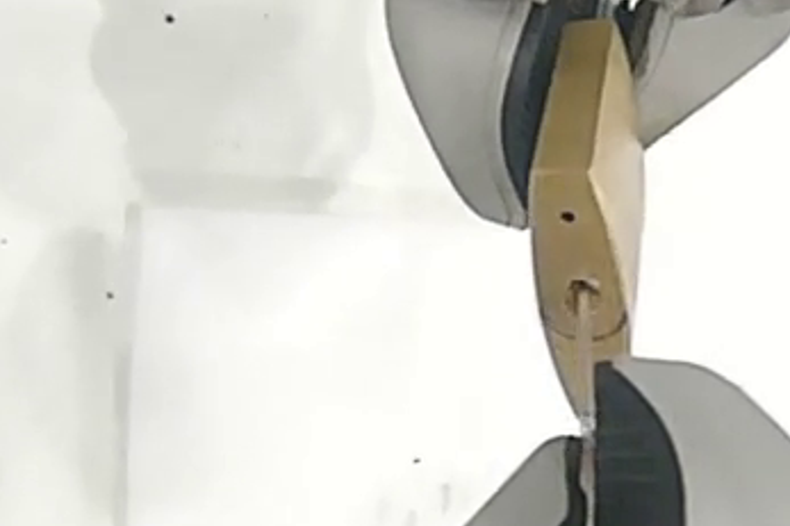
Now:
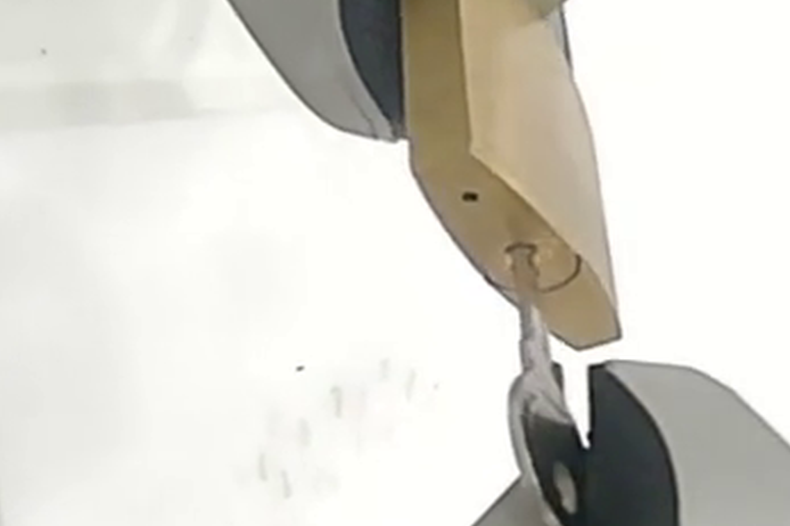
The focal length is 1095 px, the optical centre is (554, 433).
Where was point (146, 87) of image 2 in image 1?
[319, 187]
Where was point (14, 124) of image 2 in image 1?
[200, 206]
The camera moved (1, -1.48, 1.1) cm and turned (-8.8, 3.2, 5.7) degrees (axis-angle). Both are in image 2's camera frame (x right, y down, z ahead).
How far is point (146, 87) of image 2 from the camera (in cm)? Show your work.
In image 1: (319, 187)
Lens distortion: too large to triangulate
Estimated depth ≈ 21.9 cm
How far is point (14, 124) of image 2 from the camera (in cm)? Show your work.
In image 1: (200, 206)
Lens distortion: too large to triangulate
Estimated depth ≈ 20.5 cm
